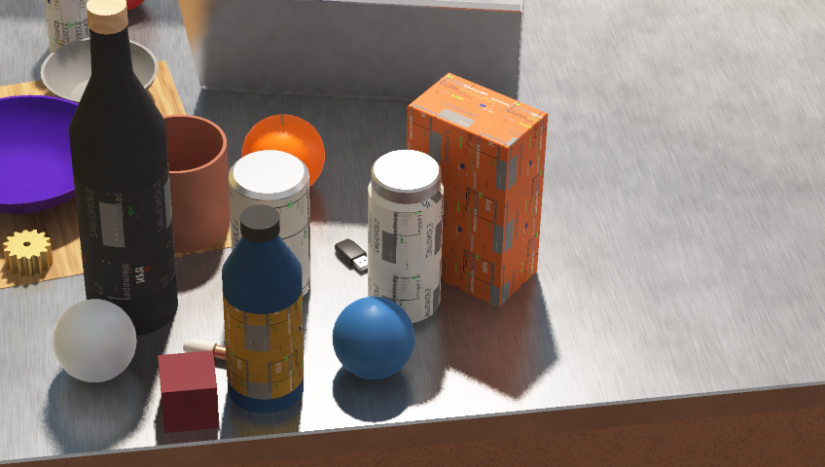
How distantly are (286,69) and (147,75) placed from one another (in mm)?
139

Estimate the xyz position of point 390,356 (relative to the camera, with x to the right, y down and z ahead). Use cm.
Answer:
(-1.7, 9.8, 170.2)

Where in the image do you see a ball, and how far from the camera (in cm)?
(94, 341), 168.8 cm

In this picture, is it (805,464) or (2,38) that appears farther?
(805,464)

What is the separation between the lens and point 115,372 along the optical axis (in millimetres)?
1708

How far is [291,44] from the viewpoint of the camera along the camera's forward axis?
1.95m

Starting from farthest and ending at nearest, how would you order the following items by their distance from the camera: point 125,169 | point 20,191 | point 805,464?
point 805,464, point 20,191, point 125,169

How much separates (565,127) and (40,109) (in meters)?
0.49

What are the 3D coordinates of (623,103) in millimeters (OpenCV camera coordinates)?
(201, -124, 2045)

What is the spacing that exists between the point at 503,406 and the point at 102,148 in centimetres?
37.8

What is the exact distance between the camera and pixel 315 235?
6.174 ft

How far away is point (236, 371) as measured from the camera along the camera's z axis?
1.69 metres

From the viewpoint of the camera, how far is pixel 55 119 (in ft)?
6.45

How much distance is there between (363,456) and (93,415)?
3.704 feet

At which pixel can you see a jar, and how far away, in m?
[406, 232], 1.724 m

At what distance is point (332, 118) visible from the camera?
2.02 m

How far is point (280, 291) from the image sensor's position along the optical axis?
163.4cm

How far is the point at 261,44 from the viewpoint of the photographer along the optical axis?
195.2 centimetres

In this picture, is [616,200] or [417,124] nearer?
[417,124]
